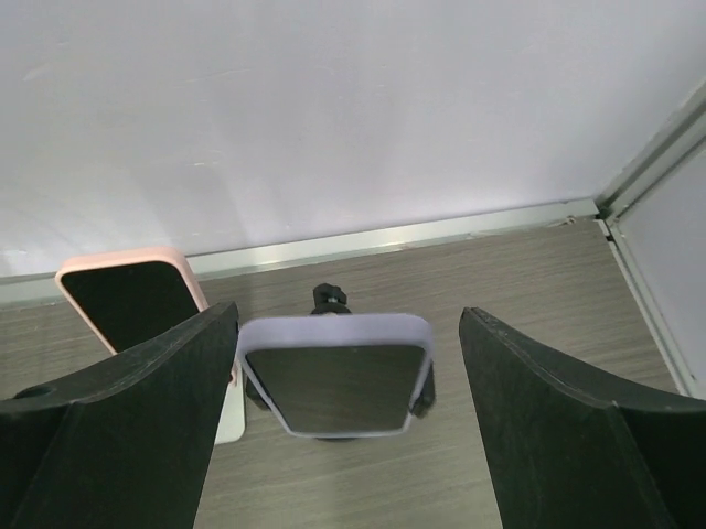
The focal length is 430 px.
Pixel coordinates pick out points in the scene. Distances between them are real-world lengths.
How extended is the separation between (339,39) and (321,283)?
0.772 ft

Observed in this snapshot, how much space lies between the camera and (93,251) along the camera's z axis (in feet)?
1.479

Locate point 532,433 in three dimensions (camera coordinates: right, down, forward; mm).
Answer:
(37, 36, 90)

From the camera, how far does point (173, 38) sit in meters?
0.248

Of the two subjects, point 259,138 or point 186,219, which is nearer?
point 259,138

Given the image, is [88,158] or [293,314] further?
[293,314]

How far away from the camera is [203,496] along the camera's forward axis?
0.356 metres

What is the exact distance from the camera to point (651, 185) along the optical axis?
449 mm

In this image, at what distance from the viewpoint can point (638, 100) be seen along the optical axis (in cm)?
36.9

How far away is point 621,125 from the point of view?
15.67 inches

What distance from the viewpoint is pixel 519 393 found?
9.7 cm

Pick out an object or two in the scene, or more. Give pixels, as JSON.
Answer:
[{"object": "phone", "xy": [337, 386]}]

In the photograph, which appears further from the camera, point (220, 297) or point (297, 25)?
point (220, 297)

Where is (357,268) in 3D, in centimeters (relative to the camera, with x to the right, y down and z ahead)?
(0.3, 0.4, 45.0)

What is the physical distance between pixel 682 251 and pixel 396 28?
14.52 inches

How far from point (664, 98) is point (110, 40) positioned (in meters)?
0.429

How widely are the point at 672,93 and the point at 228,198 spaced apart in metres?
0.403

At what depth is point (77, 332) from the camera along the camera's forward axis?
0.413m
